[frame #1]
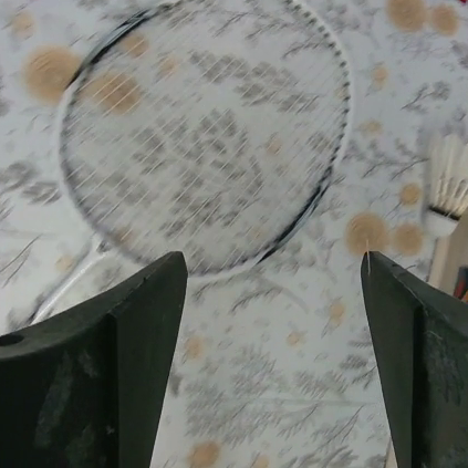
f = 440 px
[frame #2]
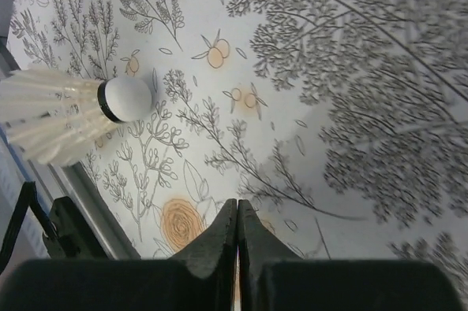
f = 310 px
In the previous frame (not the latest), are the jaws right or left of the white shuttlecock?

Left.

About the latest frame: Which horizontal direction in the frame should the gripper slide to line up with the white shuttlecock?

Left.

